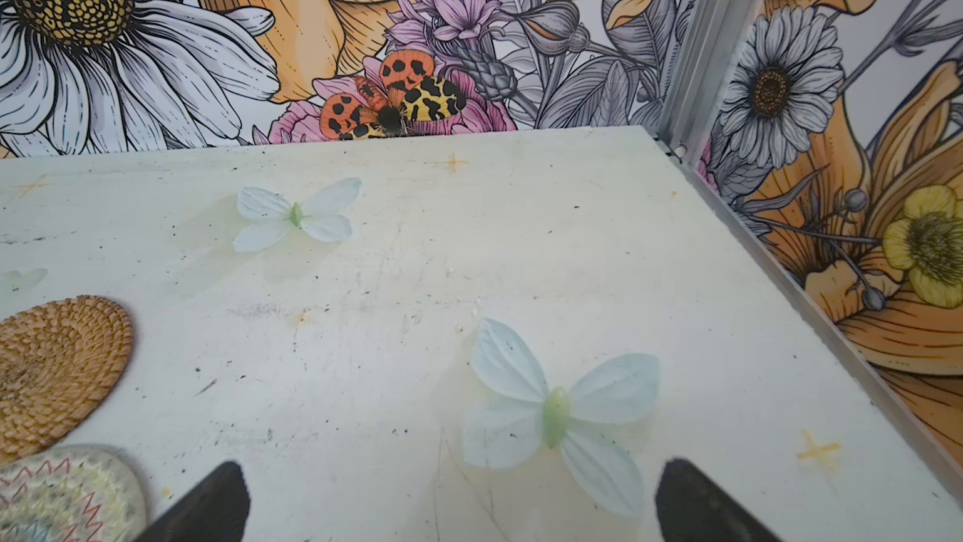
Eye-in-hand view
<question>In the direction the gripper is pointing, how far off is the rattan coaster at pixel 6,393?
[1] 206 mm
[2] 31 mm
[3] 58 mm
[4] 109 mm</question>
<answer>[4] 109 mm</answer>
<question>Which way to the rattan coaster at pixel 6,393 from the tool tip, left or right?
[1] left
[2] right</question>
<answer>[1] left</answer>
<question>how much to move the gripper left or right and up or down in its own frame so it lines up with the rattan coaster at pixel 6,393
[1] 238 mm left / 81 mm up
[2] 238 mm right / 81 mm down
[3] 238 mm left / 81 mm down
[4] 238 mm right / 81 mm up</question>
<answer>[3] 238 mm left / 81 mm down</answer>
